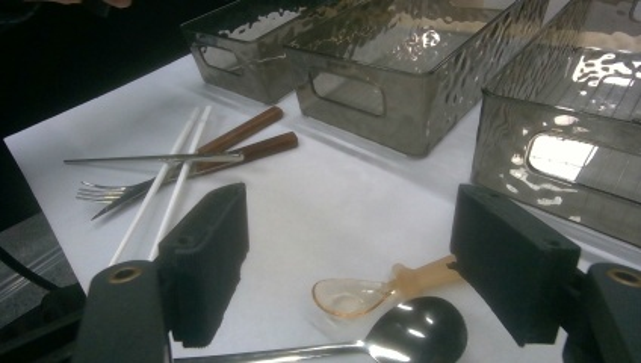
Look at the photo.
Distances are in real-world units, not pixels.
Work out how far the point at column 303, row 124 is from the point at column 339, row 79.
Answer:
0.074 m
Work out how far the point at column 380, row 212 is from the point at column 206, row 183.
Answer:
0.161 m
Work out how far the point at column 561, row 67 is from the point at column 269, row 65.
Answer:
0.299 m
Estimate depth: the point at column 123, row 127.
Answer:
0.408 m
How much distance separates the camera from the point at column 561, row 67?
Answer:
0.328 m
For this image, determine the depth of the point at column 269, row 65.
Answer:
0.354 m
